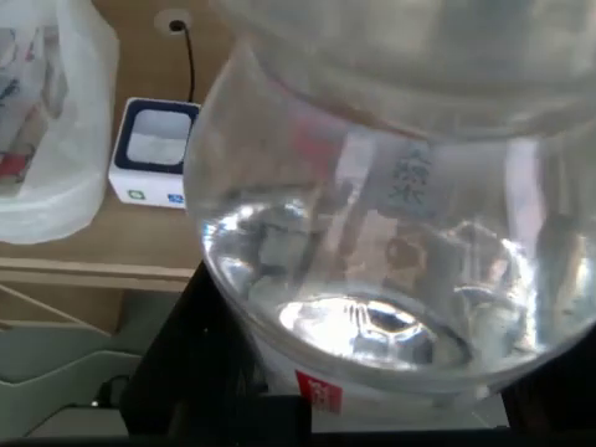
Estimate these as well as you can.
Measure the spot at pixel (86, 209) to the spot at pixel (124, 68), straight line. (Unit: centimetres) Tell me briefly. They're about 25.9 centimeters apart.
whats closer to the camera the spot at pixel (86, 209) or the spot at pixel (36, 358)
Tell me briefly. the spot at pixel (86, 209)
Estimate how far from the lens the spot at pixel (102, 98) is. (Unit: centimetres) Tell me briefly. About 48.4 centimeters.
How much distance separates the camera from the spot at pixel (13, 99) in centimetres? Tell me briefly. I'd estimate 55.2 centimeters.
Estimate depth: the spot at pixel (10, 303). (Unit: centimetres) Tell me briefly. 104.9 centimeters, roughly.
